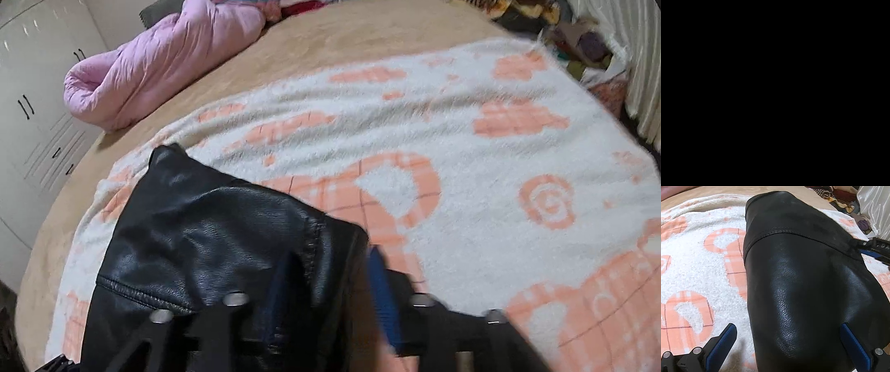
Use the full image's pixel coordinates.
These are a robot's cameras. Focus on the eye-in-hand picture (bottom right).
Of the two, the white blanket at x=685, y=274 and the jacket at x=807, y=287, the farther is the white blanket.
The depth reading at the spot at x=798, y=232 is five inches.
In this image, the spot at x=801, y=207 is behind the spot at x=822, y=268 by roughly two inches.
